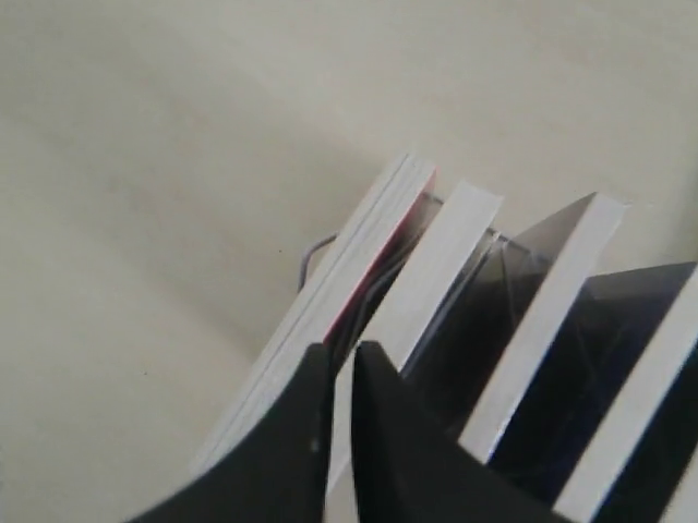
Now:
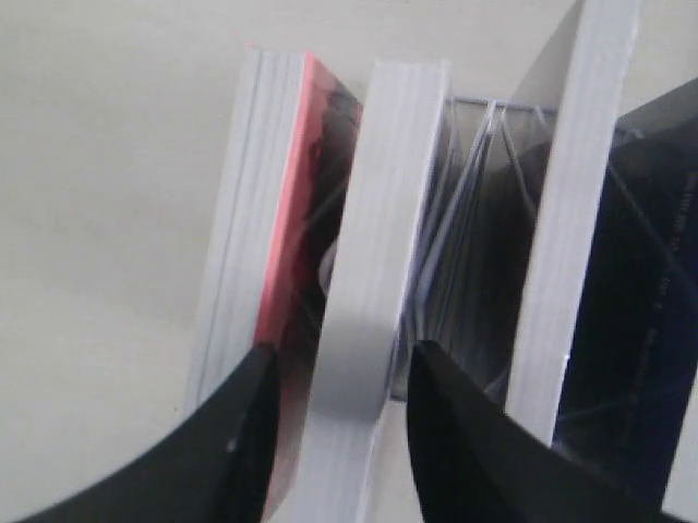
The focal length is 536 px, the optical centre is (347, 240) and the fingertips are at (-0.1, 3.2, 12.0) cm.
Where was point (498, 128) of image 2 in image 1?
[498, 253]
